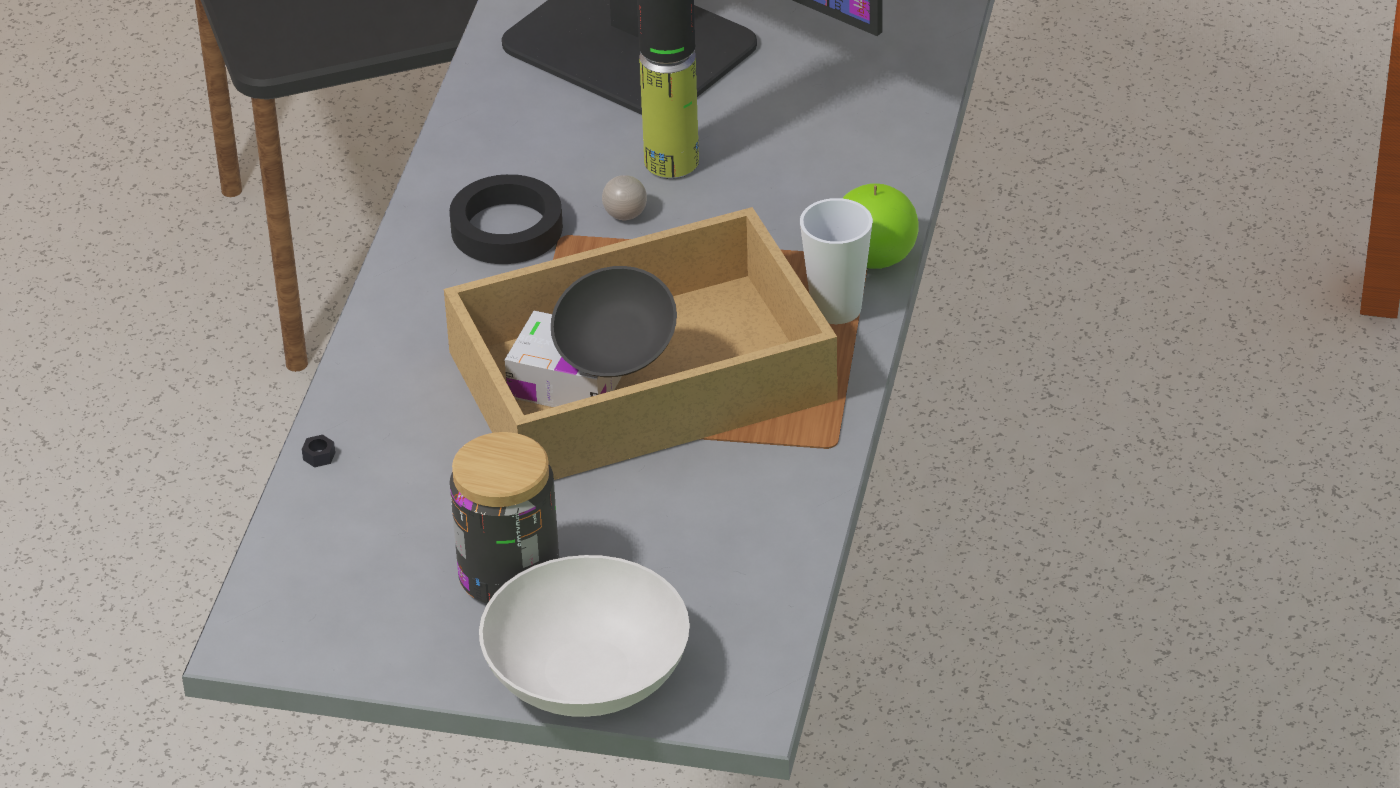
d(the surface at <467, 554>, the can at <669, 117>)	0.60 meters.
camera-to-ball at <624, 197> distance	3.55 meters.
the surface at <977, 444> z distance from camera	4.66 meters.
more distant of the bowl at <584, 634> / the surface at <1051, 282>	The surface at <1051, 282>.
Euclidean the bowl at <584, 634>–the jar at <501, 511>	0.13 meters.
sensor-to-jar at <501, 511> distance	3.11 meters.
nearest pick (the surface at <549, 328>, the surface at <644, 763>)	The surface at <549, 328>.
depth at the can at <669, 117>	3.57 meters.
